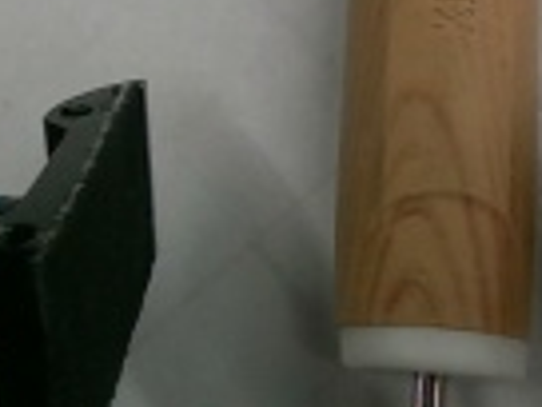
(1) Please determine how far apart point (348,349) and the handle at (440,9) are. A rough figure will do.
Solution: The distance separating point (348,349) and the handle at (440,9) is roughly 0.04m.
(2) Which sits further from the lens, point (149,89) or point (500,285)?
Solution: From the camera's viewpoint, the farther of point (500,285) and point (149,89) is point (149,89).
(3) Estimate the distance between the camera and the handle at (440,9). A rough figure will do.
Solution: From the lens, the handle at (440,9) is about 0.10m away.
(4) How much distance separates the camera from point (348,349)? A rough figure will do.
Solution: Relative to the camera, point (348,349) sits at a depth of 0.09m.
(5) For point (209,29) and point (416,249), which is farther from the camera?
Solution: Of point (209,29) and point (416,249), the one with the larger depth is point (209,29).
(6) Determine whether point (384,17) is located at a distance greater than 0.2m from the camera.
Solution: No.
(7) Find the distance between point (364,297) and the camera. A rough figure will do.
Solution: The camera is separated from point (364,297) by 0.09m.
